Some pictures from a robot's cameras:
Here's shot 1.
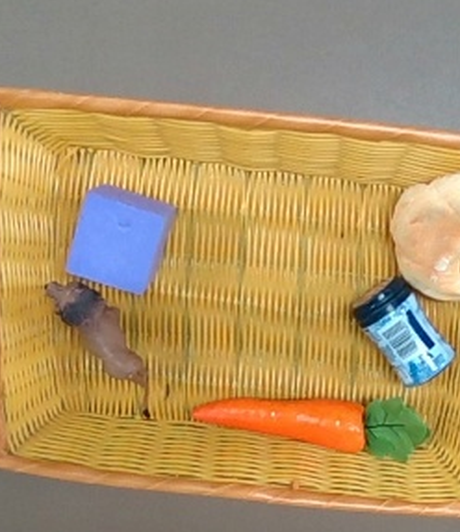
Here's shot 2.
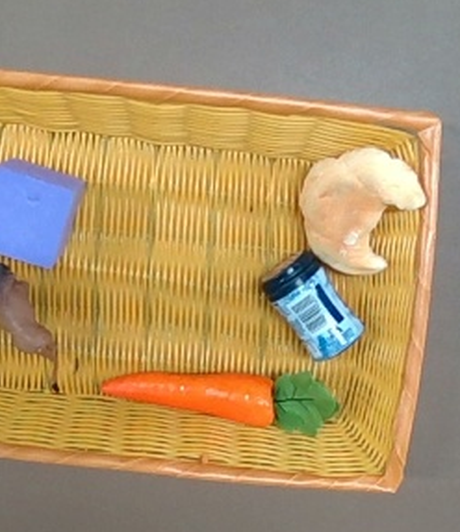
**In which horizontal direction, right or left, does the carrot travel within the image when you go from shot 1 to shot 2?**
left

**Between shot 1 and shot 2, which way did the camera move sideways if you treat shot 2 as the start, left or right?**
left

